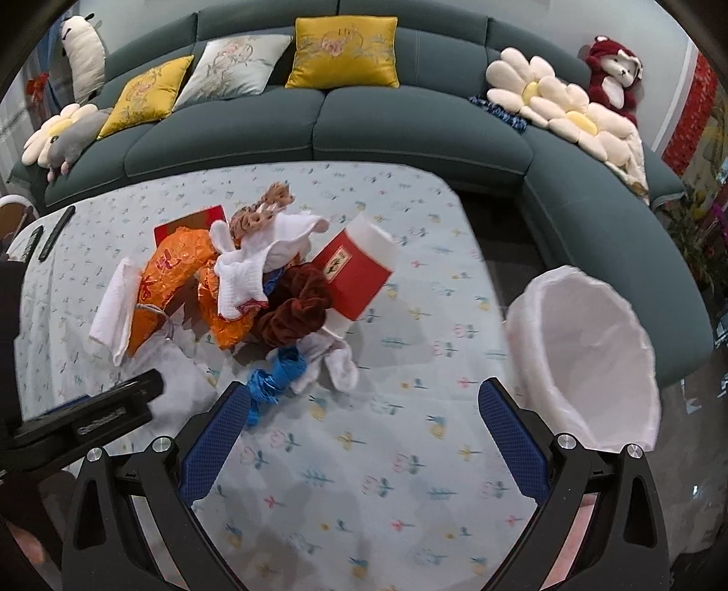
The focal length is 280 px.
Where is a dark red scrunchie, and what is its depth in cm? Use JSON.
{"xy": [296, 314], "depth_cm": 18.6}
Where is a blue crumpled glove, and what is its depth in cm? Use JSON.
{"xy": [273, 382], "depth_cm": 19.3}
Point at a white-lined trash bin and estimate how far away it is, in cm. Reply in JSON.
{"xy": [592, 355], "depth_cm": 33.3}
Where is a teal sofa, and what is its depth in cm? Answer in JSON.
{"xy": [410, 132], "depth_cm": 68.6}
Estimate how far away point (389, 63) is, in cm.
77.8
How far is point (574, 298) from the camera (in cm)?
30.8
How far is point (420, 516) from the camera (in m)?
0.168
